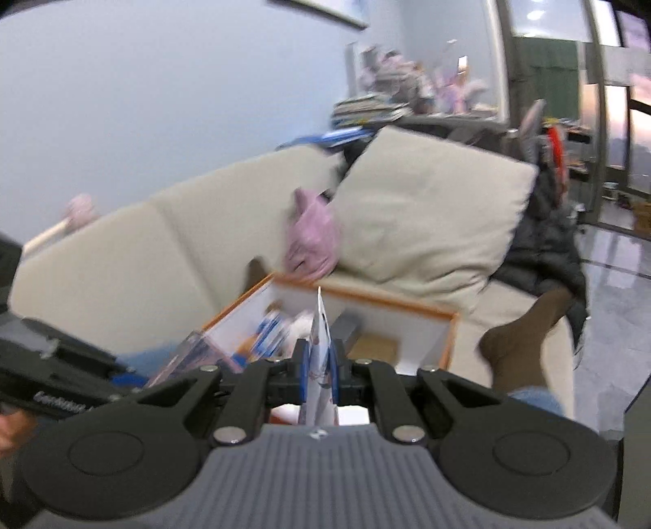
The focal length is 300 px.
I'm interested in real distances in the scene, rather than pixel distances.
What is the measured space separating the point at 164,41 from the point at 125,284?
2.168 ft

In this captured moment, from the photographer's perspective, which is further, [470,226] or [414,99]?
[414,99]

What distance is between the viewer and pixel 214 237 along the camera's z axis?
59.1cm

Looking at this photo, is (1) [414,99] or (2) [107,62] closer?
(2) [107,62]

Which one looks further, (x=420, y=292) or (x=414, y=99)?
(x=414, y=99)

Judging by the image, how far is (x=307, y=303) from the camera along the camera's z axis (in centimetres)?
47.5

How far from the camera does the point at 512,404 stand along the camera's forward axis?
0.197 ft

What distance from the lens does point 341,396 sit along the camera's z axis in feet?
0.285

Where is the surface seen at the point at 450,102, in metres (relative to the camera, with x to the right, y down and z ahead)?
(0.874, -1.165, 1.702)

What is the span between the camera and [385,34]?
59.27 inches

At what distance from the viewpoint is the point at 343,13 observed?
42.46 inches

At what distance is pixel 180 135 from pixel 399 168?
0.582 m

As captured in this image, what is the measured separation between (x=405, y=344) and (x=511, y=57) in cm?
236.7

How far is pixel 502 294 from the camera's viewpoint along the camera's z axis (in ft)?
1.775

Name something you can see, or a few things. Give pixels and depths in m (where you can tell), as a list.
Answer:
- white cream tube [320,358]
- orange box [448,344]: 0.317 m

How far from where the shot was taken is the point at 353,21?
1.168m

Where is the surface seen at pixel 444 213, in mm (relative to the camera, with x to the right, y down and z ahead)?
(249, -123, 579)

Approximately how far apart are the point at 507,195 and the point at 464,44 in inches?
76.68
